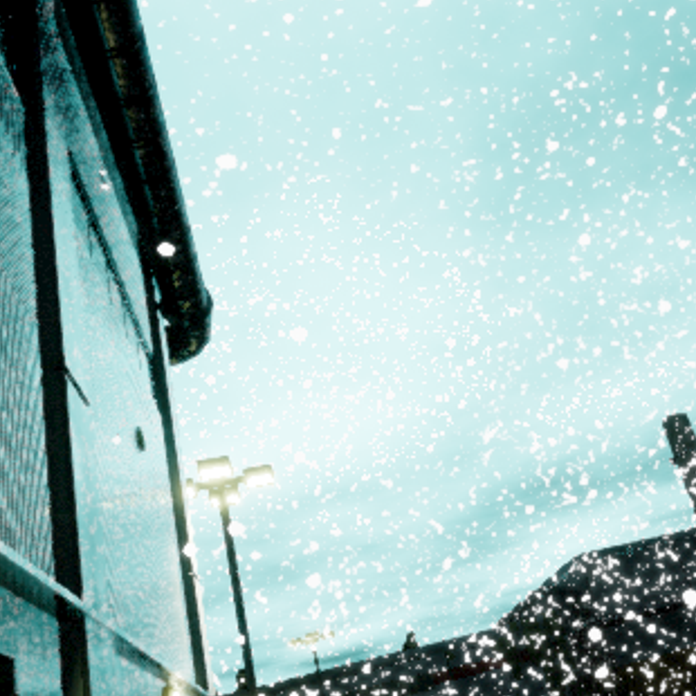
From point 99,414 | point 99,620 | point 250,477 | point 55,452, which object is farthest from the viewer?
point 250,477

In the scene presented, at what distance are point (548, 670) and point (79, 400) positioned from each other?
2402 inches

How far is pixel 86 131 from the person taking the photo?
14.1m

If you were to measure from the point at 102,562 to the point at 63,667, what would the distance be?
140cm

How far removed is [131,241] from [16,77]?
7719mm

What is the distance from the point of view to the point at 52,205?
29.0 feet

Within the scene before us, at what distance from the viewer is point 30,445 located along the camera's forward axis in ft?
22.2

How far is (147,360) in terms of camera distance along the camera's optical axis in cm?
1687

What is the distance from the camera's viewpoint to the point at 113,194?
15946 millimetres

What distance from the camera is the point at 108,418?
1051cm

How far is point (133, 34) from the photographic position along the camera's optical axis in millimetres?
11846

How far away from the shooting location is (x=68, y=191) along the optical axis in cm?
994

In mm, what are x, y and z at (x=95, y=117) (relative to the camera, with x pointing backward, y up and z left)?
(-14655, 3981, 4416)

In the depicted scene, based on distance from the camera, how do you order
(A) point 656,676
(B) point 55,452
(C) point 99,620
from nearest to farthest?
(C) point 99,620
(B) point 55,452
(A) point 656,676

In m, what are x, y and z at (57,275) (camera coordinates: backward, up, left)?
(-8.32, 0.67, 2.99)

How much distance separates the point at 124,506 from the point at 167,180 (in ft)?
21.1

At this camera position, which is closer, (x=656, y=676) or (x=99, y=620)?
(x=99, y=620)

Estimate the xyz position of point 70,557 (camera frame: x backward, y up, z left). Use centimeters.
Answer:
(-664, -193, 245)

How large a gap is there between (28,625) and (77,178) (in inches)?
330

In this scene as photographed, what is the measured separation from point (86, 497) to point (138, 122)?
7.49 meters

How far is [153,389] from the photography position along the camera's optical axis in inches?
652
